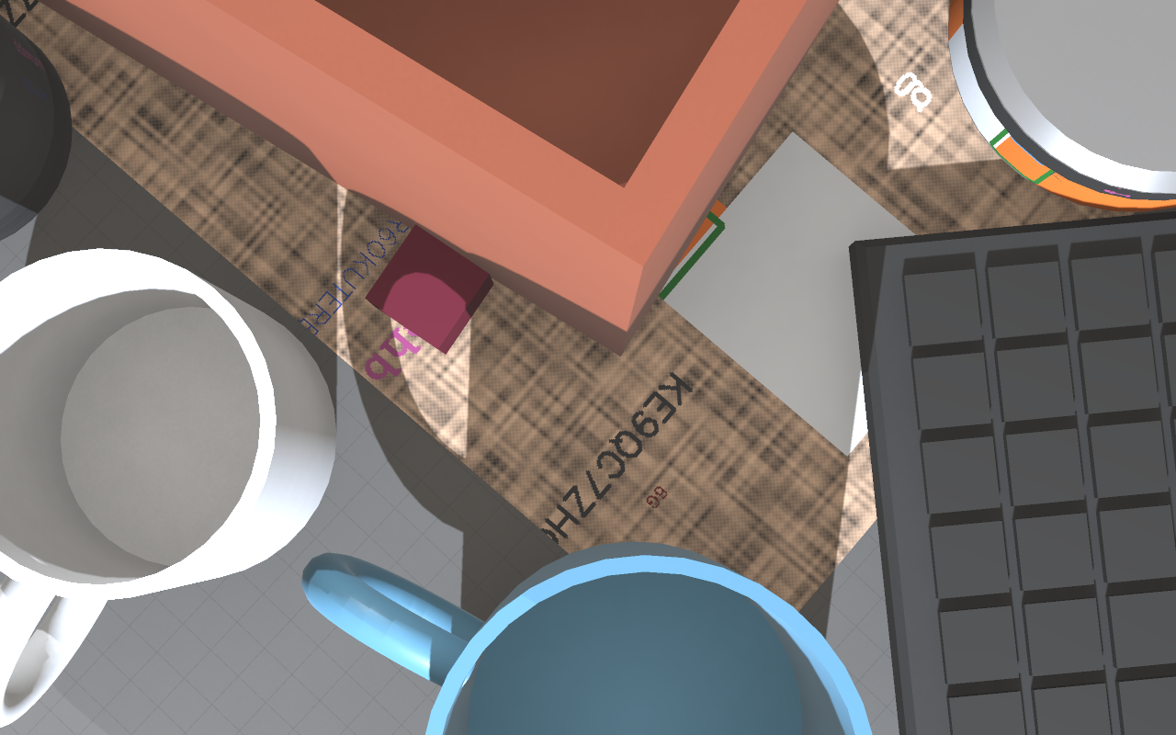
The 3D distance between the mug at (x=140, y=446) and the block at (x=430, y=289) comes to 8 centimetres.
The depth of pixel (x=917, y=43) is 43 centimetres.
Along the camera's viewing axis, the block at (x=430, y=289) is 41 centimetres out.
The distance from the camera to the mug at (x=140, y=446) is 42 centimetres.
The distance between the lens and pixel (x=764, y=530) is 42 centimetres.
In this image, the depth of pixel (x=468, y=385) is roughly 43 centimetres.
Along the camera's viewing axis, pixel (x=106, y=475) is 42 centimetres out.
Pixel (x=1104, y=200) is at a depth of 41 centimetres.
